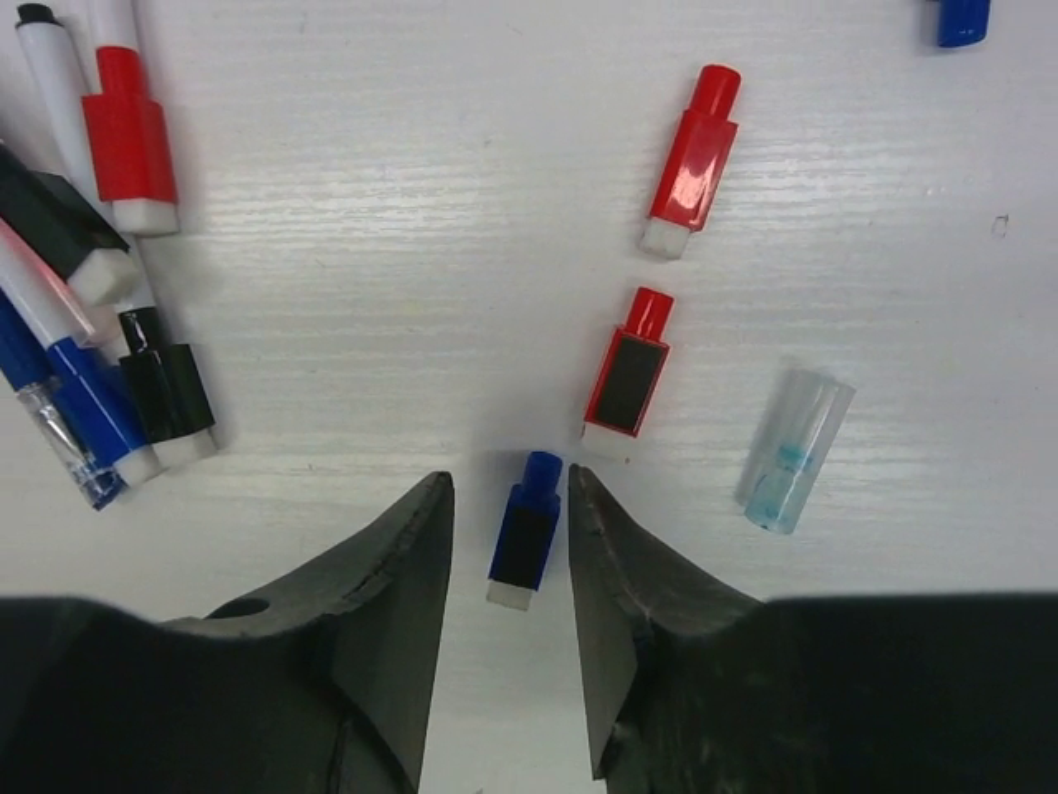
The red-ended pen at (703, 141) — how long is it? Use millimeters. 41 mm
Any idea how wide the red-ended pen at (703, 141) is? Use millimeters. 12 mm
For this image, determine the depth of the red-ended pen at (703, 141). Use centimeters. 13.7 cm
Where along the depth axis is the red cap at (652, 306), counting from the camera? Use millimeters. 149 mm
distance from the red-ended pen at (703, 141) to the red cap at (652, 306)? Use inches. 1.4 in
